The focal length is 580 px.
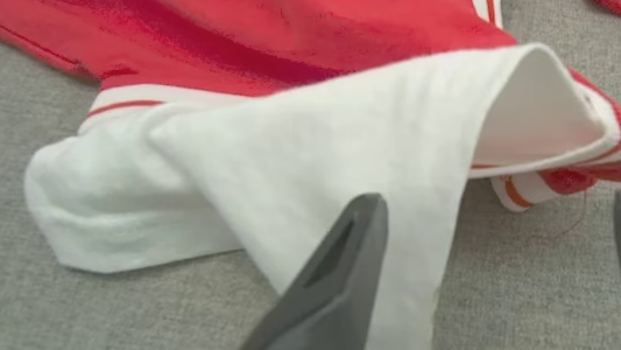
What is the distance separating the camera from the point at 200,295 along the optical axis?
0.169m

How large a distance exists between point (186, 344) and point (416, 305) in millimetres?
70

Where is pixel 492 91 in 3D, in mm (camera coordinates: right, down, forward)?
(32, -15, 101)

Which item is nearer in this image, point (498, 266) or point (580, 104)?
point (580, 104)

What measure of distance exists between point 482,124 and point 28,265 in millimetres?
136

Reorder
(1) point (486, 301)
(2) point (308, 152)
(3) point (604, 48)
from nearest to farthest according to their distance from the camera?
(2) point (308, 152) < (1) point (486, 301) < (3) point (604, 48)

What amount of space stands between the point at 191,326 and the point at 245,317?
0.55 inches

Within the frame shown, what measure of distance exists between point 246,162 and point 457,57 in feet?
0.177

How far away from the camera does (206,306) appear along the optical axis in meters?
0.167

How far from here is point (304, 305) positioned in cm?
8.3

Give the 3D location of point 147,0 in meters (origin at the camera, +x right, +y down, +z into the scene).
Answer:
(-0.051, -0.057, 0.206)

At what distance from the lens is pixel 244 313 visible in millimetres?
163

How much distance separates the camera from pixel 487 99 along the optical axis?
0.101m

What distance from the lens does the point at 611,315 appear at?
0.460 feet

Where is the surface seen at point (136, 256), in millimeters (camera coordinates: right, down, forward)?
(-45, 22, 174)

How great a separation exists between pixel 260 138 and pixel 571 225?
0.090 m

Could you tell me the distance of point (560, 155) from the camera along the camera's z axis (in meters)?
0.110

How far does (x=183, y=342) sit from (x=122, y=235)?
0.033 metres

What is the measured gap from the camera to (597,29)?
0.650 feet

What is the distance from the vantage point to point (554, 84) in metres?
0.102

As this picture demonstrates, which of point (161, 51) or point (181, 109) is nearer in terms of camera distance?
point (181, 109)

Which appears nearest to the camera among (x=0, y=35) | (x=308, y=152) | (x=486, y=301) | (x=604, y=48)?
(x=308, y=152)
